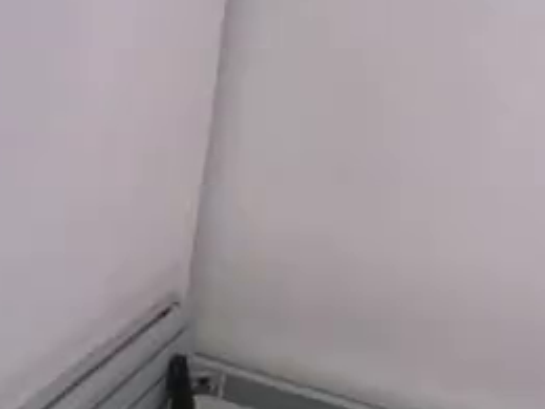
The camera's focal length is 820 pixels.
What distance separates point (219, 206) from the camera in centimeters? Number only. 97.3
is point (466, 265) further away than 40 centimetres from cam Yes
Point (231, 250) is how far from the camera in centimeters? Number only. 98.0
What's the camera's distance to point (361, 42) in centimeters? Number only. 88.0
What is the distance between the camera and point (225, 366) in centimeters? Number only. 97.7
How far back from the lens is point (160, 389) in centimeters? Number only. 89.4
Estimate the distance from the camera to point (229, 24). Use centimeters. Number only. 92.1
